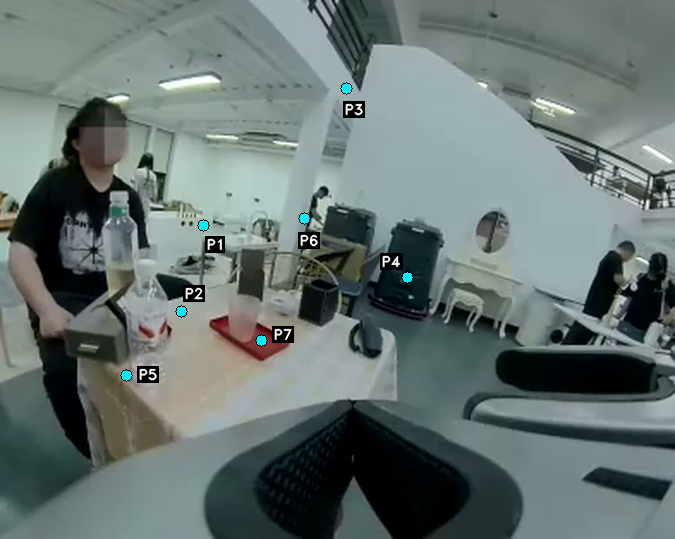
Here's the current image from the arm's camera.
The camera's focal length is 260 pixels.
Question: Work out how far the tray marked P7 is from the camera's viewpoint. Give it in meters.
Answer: 0.62 m

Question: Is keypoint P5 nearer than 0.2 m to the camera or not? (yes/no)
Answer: No

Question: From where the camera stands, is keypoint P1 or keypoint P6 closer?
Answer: Keypoint P6

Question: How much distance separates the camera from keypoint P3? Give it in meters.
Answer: 3.02 m

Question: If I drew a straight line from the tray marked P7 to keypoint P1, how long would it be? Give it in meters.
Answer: 4.79 m

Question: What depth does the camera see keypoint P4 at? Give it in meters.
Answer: 2.81 m

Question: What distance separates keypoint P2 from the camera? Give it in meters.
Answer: 0.66 m

